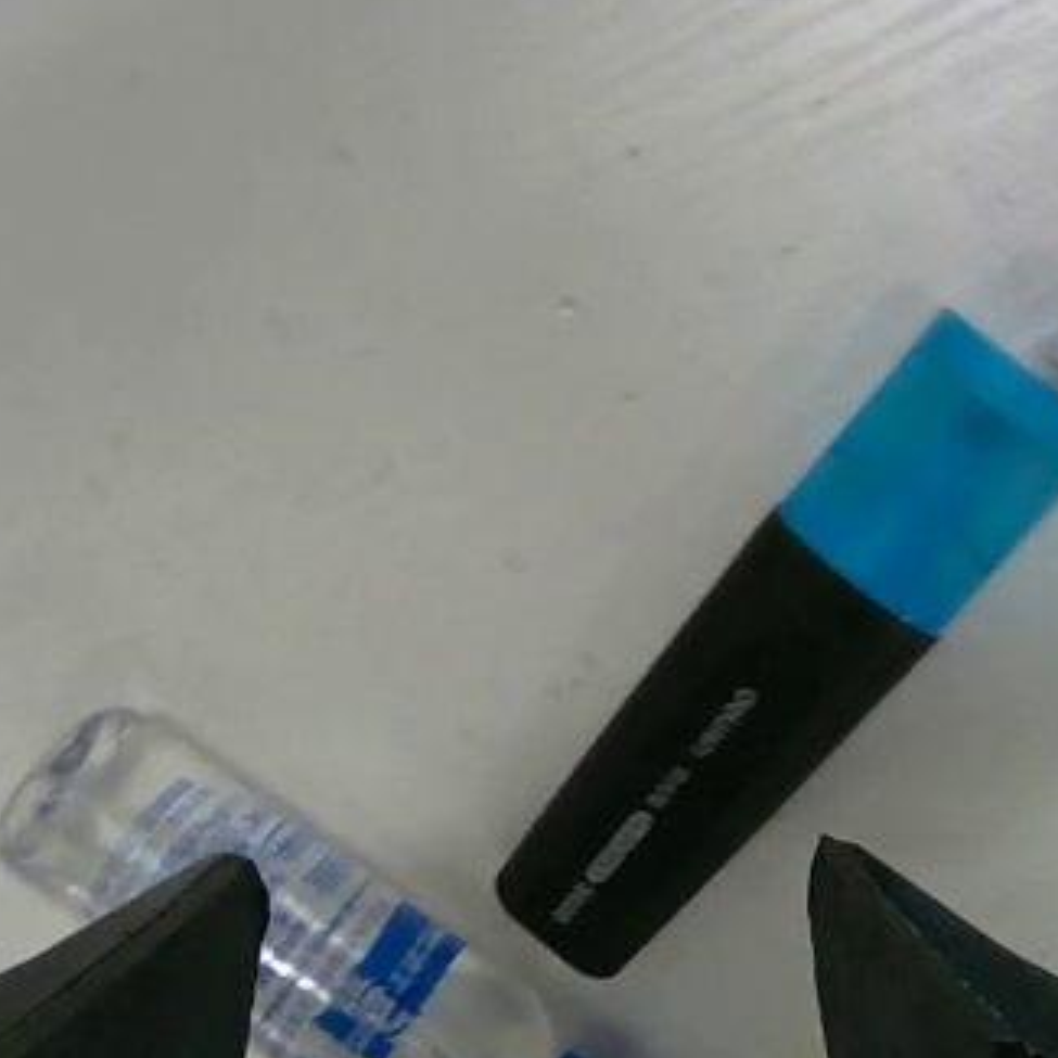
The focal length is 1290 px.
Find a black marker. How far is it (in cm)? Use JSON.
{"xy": [968, 444], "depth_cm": 15.0}
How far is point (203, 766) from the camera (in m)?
0.204
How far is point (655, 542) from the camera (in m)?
0.183
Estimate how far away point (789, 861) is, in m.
0.191
